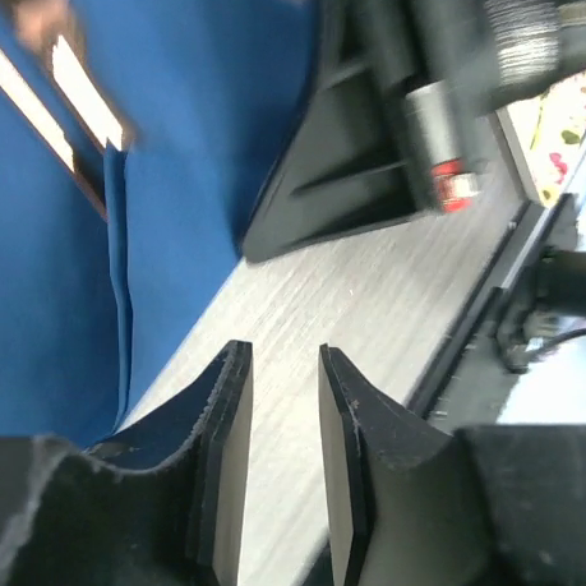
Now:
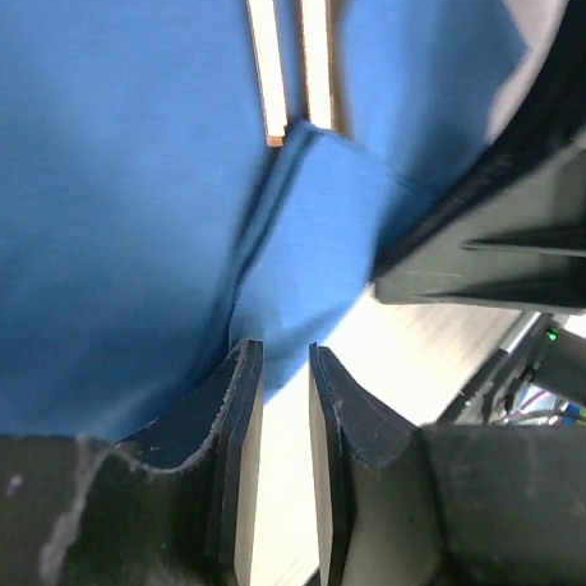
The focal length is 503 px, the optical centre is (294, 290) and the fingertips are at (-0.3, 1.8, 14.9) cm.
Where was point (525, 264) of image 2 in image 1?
[355, 192]
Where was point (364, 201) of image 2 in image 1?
[197, 190]
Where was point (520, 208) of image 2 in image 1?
[322, 148]
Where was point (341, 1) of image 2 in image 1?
[87, 51]
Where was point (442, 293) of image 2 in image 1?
[299, 239]
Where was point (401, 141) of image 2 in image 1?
[212, 131]
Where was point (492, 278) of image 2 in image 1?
[335, 213]
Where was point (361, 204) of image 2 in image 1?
[196, 194]
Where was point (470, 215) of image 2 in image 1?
[282, 169]
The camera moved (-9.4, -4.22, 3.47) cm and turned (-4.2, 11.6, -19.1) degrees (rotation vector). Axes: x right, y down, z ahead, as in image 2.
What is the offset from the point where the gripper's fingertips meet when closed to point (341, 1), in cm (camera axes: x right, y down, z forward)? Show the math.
Match in image 1: (87, 51)
Lens distortion: small
With the camera's turn undone = (87, 51) rotated by (4.2, -11.6, 19.1) degrees = (59, -104)
Disparity in x = 59 − 341 = -282 px
Pixels from centre = 59 − 294 = -235 px
Depth = (focal length × move right − pixels from centre × move ahead) / disparity = (503 × (-9.4) − (-235) × 3.47) / (-282) = (-4728.2 − (-815.45)) / (-282) = -3912.75 / (-282) = 13.9 cm
Right of the camera = (x − centre x) × depth / focal length = (341 − 294) × 13.9 / 503 = 1.3 cm
Down from the camera = (y − centre y) × depth / focal length = (1 − 290) × 13.9 / 503 = -8.0 cm
Offset = (right, down, depth) − fingertips = (1.3, -8.0, 13.9) − (-0.3, 1.8, 14.9) = (1.6, -9.8, -1.0) cm
Would closing now pinch that exact spot? no
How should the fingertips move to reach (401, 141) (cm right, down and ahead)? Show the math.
Match in image 1: (212, 131)
Lens distortion: small
With the camera's turn undone = (212, 131) rotated by (4.2, -11.6, 19.1) degrees = (169, 45)
Disparity in x = 169 − 401 = -232 px
Pixels from centre = 169 − 294 = -125 px
Depth = (focal length × move right − pixels from centre × move ahead) / disparity = (503 × (-9.4) − (-125) × 3.47) / (-232) = (-4728.2 − (-433.75)) / (-232) = -4294.45 / (-232) = 18.5 cm
Right of the camera = (x − centre x) × depth / focal length = (401 − 294) × 18.5 / 503 = 3.9 cm
Down from the camera = (y − centre y) × depth / focal length = (141 − 290) × 18.5 / 503 = -5.5 cm
Offset = (right, down, depth) − fingertips = (3.9, -5.5, 18.5) − (-0.3, 1.8, 14.9) = (4.2, -7.3, 3.6) cm
Would closing now pinch that exact spot? no
